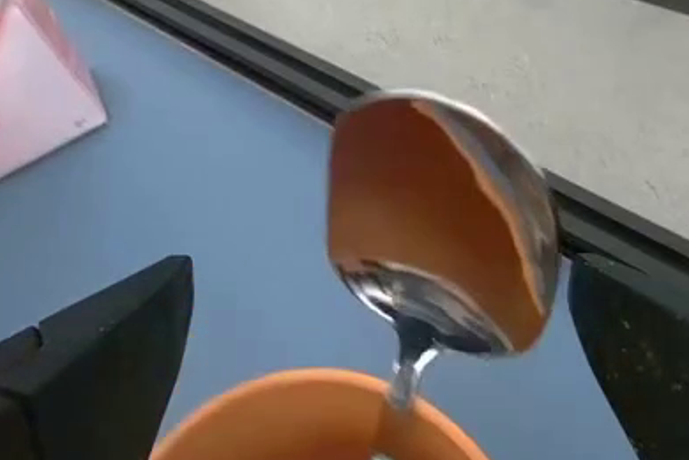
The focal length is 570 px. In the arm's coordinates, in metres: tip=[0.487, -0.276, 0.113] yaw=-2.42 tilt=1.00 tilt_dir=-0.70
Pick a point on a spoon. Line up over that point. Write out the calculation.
Spoon: pixel (437, 246)
Where the gripper would land: (378, 276)
Gap right in the image ≈ 0.012 m
Gap up in the image ≈ -0.006 m (measured in the arm's xy plane; from this camera angle, the point appears above the landing spot)
Image right, in the arm's axes = (cos(yaw), sin(yaw)) = (cos(-2.42), sin(-2.42)) = (-0.751, -0.661)
Image up, in the arm's axes = (-sin(yaw), cos(yaw)) = (0.661, -0.751)
Move = gap right * image right + gap up * image up = 0.012 * (-0.751, -0.661) + (-0.006) * (0.661, -0.751) = (-0.013, -0.003) m
Goal = tip + move = (0.487, -0.276) + (-0.013, -0.003) = (0.474, -0.279) m
Distance to move = sqrt((-0.013)^2 + (-0.003)^2) = 0.013 m
Lined up before moving (within 0.02 m)? 0.013 < 0.02, so yes
